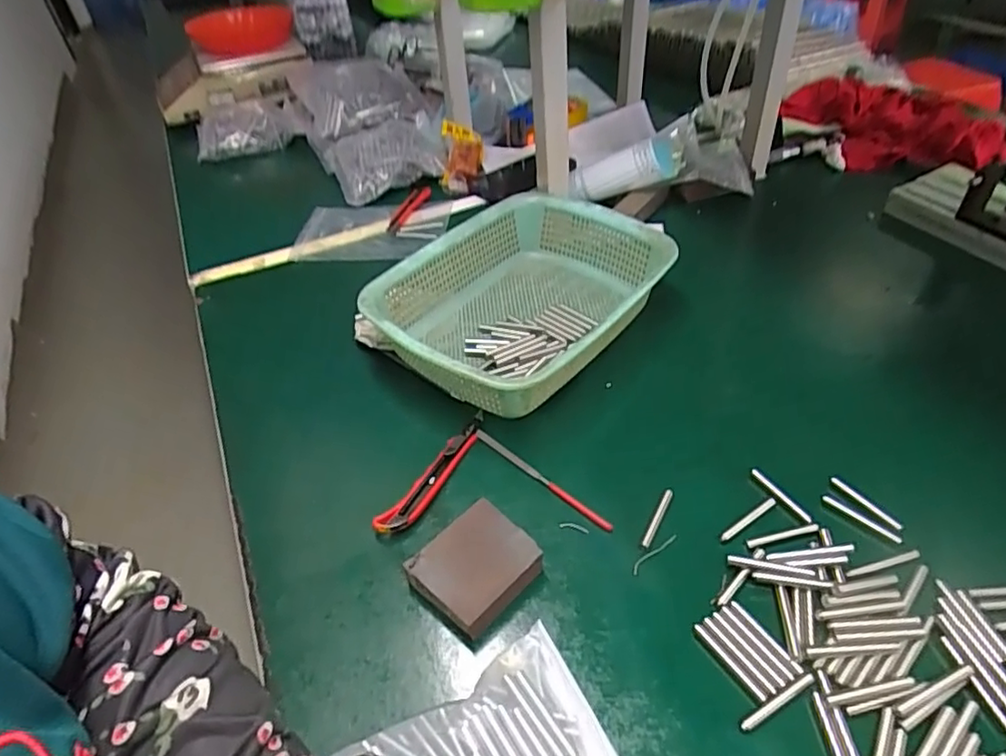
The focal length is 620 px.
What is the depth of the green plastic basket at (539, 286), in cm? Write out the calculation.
Edges: (356, 338), (678, 249)
True size parallel to the image plane: about 34.9 cm
Size in pixels = sqrt((678 - 356)^2 + (338 - 249)^2) = 334 px
Distance from the camera = focal length * true size / size in pixels = 620 * 34.9 / 334 = 64.8 cm
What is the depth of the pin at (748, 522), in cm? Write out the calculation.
Edges: (720, 541), (775, 499)
True size parallel to the image plane: about 5.4 cm
Size in pixels = sqrt((775 - 720)^2 + (541 - 499)^2) = 69 px
Distance from the camera = focal length * true size / size in pixels = 620 * 5.4 / 69 = 48.5 cm
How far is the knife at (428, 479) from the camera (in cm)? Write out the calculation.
Edges: (482, 418), (374, 531)
True size parallel to the image plane: about 13.4 cm
Size in pixels = sqrt((482 - 374)^2 + (531 - 418)^2) = 156 px
Distance from the camera = focal length * true size / size in pixels = 620 * 13.4 / 156 = 53.3 cm
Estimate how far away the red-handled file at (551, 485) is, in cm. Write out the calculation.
Edges: (476, 432), (612, 531)
True size parallel to the image plane: about 14.2 cm
Size in pixels = sqrt((612 - 476)^2 + (531 - 432)^2) = 168 px
Distance from the camera = focal length * true size / size in pixels = 620 * 14.2 / 168 = 52.4 cm
